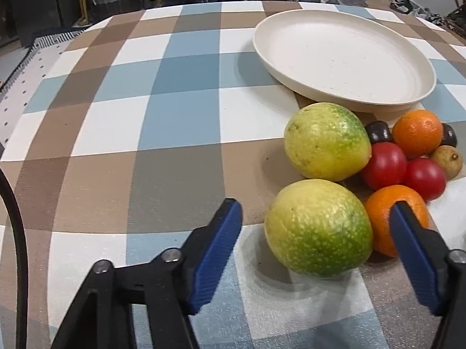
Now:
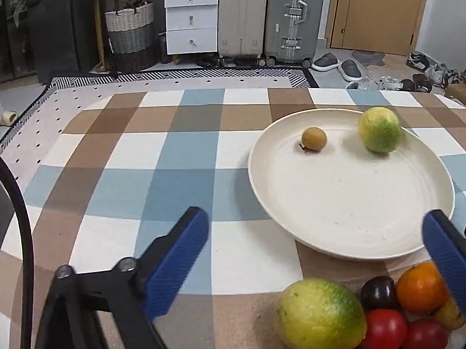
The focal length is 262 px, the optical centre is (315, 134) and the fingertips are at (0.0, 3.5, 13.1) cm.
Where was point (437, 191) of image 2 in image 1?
[421, 79]
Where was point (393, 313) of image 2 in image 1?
[394, 146]
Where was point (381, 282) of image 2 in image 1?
[378, 127]
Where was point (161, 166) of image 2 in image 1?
[167, 56]
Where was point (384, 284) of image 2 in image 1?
[381, 128]
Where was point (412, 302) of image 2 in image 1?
[409, 141]
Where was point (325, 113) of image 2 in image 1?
[317, 12]
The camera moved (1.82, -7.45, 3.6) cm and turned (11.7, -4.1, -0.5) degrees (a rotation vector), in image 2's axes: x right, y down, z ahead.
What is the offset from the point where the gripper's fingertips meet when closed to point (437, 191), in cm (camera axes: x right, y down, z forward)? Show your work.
In image 1: (421, 79)
Lens distortion: too large to triangulate
Estimated depth ≈ 26.6 cm
Right of the camera ≈ 13.7 cm
Down from the camera ≈ 6.3 cm
Offset = (right, down, depth) − fingertips = (13.7, 6.3, 26.6) − (0.0, 3.5, 13.1) = (13.7, 2.8, 13.5) cm
Would closing now pinch that exact spot? no
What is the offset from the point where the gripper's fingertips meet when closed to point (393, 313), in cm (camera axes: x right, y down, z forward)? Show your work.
In image 1: (394, 146)
Lens distortion: too large to triangulate
Estimated depth ≈ 14.1 cm
Right of the camera ≈ 5.3 cm
Down from the camera ≈ 12.1 cm
Offset = (right, down, depth) − fingertips = (5.3, 12.1, 14.1) − (0.0, 3.5, 13.1) = (5.3, 8.6, 1.0) cm
Would closing now pinch that exact spot? no
